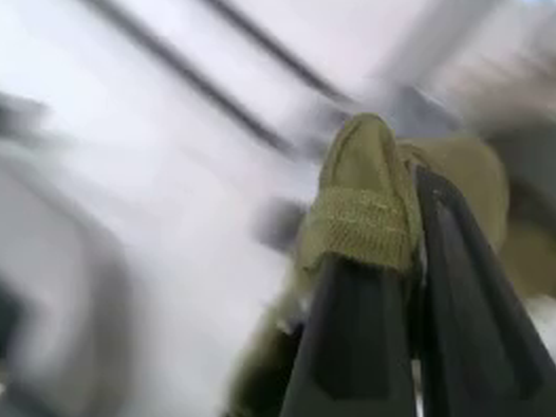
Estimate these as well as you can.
> How far away from the viewer does the spot at pixel (x=428, y=45) sit, in meters? Format: JSON
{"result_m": 1.280}
> If I'm looking through this camera, how far away is the spot at pixel (x=5, y=193), in meters? Format: JSON
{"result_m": 0.724}
> At what distance from the camera does the spot at pixel (x=72, y=339) appear, in meters? Format: JSON
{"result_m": 0.681}
> Give the depth of the spot at pixel (x=191, y=310) relative to the camera. (in meters) Format: JSON
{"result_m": 0.977}
> Can you tell how far the spot at pixel (x=144, y=39) is from the camera, in meters? Format: JSON
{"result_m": 1.120}
> Is the spot at pixel (x=512, y=41) or the spot at pixel (x=83, y=291) the nearer one? Format: JSON
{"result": "spot at pixel (x=83, y=291)"}
